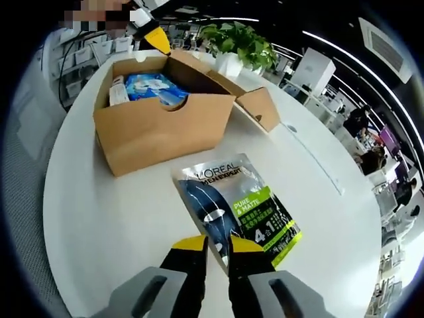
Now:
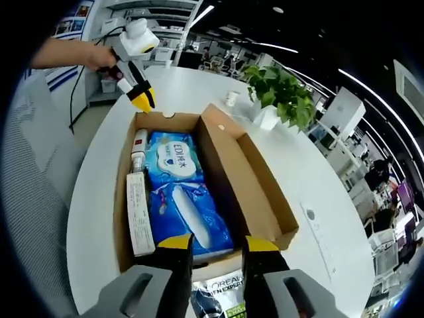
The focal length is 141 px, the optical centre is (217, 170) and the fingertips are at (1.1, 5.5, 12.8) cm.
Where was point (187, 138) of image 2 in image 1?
[159, 76]
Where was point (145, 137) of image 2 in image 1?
[122, 78]
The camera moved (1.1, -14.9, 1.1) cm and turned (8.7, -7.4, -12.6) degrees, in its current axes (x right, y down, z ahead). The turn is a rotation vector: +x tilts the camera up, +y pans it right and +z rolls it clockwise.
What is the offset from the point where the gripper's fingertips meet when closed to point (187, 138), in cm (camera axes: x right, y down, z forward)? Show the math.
Same point in image 1: (159, 76)
Lens distortion: too large to triangulate
Depth ~ 32.6 cm
Right of the camera ~ -7.3 cm
Down from the camera ~ -7.8 cm
From the fingertips = (right, down, depth) - fingertips = (-7.3, -7.8, 32.6) - (1.1, 5.5, 12.8) = (-8.4, -13.3, 19.8) cm
Would closing now pinch that exact spot? no
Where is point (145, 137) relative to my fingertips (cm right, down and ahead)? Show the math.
Same point in image 1: (122, 78)
Lens distortion: too large to triangulate
Depth ~ 26.1 cm
Right of the camera ~ -15.1 cm
Down from the camera ~ -6.9 cm
From the fingertips = (right, down, depth) - fingertips = (-15.1, -6.9, 26.1) - (1.1, 5.5, 12.8) = (-16.2, -12.4, 13.3) cm
Would closing now pinch that exact spot? no
